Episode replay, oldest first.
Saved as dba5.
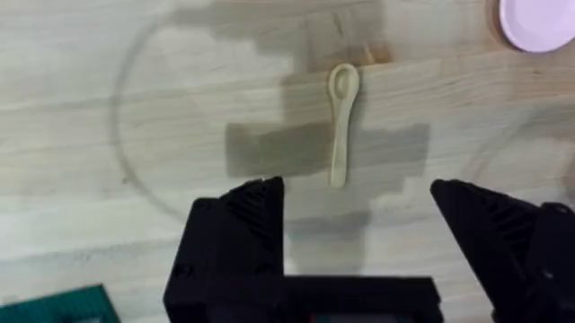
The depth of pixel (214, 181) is 307mm.
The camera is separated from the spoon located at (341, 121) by 294mm.
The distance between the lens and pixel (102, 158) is 295mm.
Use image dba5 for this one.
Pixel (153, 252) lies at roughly 327mm from the camera.
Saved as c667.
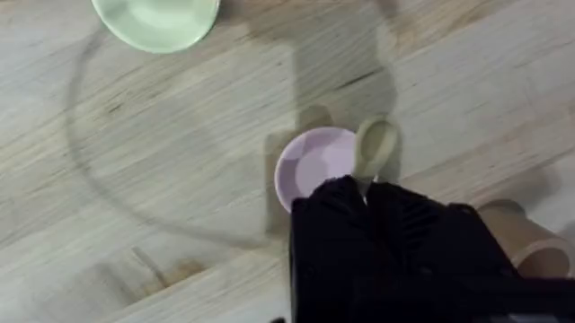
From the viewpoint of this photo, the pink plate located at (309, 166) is 252mm away.
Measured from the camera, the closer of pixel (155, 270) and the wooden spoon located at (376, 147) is the wooden spoon located at (376, 147).
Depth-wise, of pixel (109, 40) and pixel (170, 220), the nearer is pixel (109, 40).
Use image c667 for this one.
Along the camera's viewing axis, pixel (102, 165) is 242mm out.
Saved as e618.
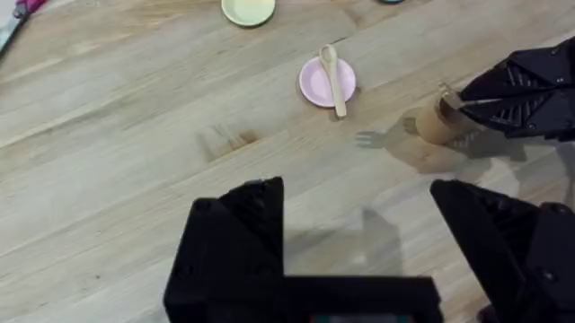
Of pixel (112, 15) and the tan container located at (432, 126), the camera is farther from pixel (112, 15).
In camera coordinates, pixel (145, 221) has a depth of 417mm.
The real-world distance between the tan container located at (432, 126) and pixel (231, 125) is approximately 265mm.
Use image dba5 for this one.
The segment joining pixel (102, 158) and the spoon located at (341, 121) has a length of 219mm.
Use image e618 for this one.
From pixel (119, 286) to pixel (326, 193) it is 281mm.
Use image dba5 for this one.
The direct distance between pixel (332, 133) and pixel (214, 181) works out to 118mm.
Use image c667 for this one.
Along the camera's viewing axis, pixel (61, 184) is 244mm out.
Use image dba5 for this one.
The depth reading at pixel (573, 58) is 287mm.
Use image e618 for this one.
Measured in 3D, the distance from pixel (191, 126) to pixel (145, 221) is 140mm.
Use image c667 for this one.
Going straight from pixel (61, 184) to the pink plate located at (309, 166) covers 186mm.
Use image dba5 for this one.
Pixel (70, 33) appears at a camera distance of 263mm.
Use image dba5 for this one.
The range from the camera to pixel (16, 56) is 266mm.
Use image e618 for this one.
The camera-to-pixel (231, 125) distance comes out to 452mm.
